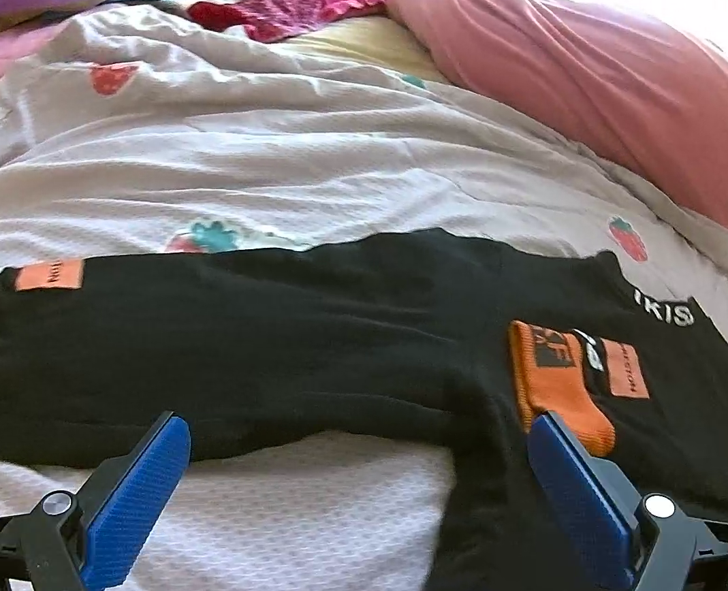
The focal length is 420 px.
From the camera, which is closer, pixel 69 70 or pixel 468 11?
pixel 69 70

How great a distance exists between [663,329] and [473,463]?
0.255 m

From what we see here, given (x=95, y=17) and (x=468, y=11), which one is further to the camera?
(x=468, y=11)

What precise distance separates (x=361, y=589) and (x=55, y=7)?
582 mm

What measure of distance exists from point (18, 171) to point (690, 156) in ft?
2.383

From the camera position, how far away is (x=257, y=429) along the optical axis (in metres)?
0.156

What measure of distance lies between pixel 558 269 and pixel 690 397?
6.24 inches

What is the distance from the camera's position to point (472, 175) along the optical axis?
0.380 m

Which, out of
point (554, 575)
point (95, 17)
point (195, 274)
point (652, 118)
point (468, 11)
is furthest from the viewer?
point (468, 11)

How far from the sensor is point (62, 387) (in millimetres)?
151

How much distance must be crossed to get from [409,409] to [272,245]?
0.464 feet

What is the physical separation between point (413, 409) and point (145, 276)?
0.160 meters

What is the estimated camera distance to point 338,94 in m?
0.385

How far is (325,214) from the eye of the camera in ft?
0.965

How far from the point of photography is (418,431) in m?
0.178

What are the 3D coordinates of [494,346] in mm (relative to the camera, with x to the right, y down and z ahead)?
(75, 29, 230)

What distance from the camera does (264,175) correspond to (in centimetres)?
29.9

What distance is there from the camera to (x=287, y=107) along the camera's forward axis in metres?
0.370

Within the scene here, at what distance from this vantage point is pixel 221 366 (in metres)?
0.181

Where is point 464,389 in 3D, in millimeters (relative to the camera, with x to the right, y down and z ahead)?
(47, 43, 187)

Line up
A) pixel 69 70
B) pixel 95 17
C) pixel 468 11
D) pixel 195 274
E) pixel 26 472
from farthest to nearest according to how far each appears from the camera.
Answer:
pixel 468 11, pixel 95 17, pixel 69 70, pixel 195 274, pixel 26 472

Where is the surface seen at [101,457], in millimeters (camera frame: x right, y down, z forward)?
(-108, 66, 139)
